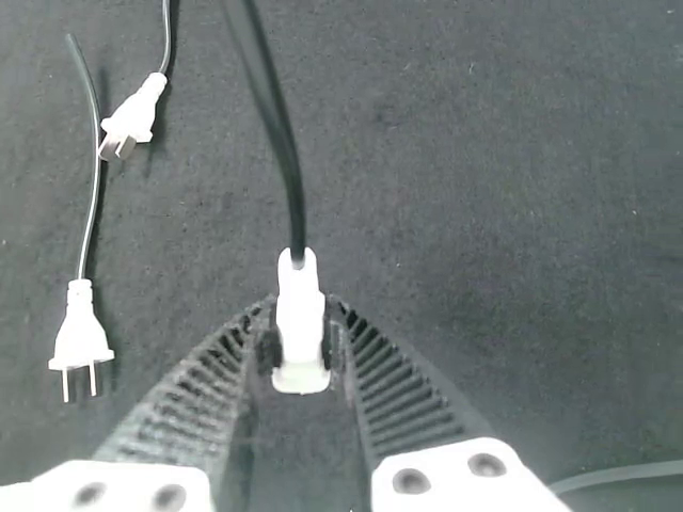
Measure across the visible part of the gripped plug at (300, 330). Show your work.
Actual span ≈ 3.5 cm
Endpoints: (300, 268), (300, 394)
Span in pixels = 394 − 268 = 126 px
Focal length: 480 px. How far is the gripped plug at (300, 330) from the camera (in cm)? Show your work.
Depth = focal length × actual span / span in pixels = 480 × 3.5 / 126 = 13.3 cm
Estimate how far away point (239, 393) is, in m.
0.094
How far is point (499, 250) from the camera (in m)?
0.212
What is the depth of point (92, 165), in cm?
24.1
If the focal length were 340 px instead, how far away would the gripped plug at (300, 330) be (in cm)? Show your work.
Depth = focal length × actual span / span in pixels = 340 × 3.5 / 126 = 9.4 cm
